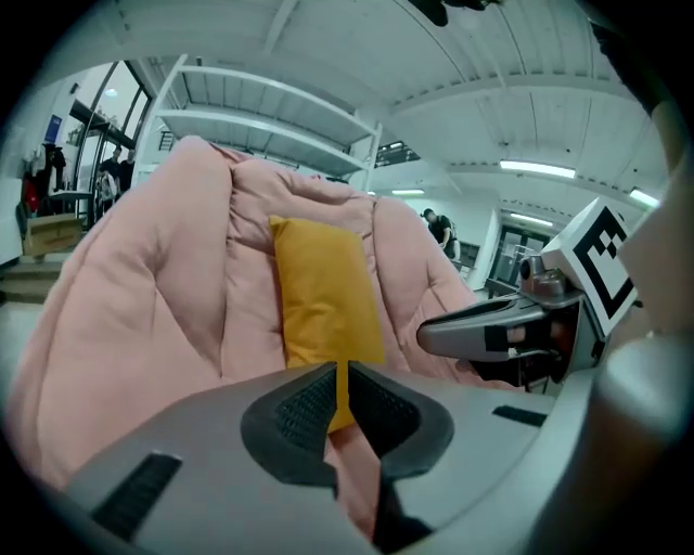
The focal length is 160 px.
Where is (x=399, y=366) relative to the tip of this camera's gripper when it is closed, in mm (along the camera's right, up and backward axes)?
(114, -150, -236)

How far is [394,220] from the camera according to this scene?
44.0cm

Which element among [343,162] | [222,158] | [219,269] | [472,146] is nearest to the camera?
[219,269]

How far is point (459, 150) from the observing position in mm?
2337

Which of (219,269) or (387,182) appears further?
(387,182)

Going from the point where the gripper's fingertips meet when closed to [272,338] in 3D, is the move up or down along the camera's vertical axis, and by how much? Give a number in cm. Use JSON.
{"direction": "down", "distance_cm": 4.5}

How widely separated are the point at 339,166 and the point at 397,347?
71.81 inches

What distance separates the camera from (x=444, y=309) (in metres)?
0.318

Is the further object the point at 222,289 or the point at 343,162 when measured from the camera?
the point at 343,162

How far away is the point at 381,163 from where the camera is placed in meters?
4.220

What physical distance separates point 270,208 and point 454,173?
4392 mm

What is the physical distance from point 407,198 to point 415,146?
2604 millimetres

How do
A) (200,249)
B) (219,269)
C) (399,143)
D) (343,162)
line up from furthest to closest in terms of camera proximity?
(399,143)
(343,162)
(219,269)
(200,249)

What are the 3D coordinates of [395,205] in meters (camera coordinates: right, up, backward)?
(0.148, 0.230, -0.469)

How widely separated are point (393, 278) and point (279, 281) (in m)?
0.261

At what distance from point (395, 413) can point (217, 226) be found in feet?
1.008

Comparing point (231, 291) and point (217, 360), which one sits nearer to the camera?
point (217, 360)

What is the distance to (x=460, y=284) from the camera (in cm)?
34.1

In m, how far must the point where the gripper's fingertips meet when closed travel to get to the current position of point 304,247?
0.178

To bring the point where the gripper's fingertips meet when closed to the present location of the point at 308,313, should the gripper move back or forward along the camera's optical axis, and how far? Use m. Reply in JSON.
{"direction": "forward", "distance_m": 0.101}

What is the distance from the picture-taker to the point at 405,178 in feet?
14.477

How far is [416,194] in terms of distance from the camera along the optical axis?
465.9cm

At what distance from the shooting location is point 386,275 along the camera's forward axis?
0.405 m

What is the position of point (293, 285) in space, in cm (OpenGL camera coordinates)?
(-7.5, -0.8, -22.1)

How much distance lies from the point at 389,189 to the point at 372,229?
5563 millimetres

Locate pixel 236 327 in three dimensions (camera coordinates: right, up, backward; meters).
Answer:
(-0.170, -0.074, -0.220)

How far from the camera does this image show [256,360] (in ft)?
0.711
